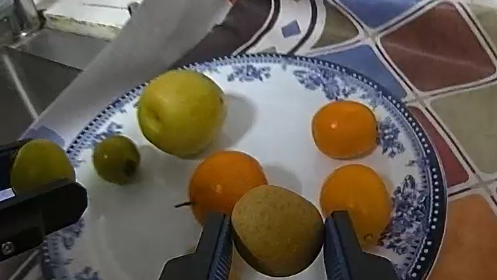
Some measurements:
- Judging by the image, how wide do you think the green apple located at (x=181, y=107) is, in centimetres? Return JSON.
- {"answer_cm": 4.7}
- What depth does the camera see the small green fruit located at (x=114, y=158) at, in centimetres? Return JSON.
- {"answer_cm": 21.4}
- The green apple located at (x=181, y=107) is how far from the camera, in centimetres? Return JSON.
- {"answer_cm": 21.1}
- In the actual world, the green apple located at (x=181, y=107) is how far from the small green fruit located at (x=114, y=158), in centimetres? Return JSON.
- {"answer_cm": 4.9}
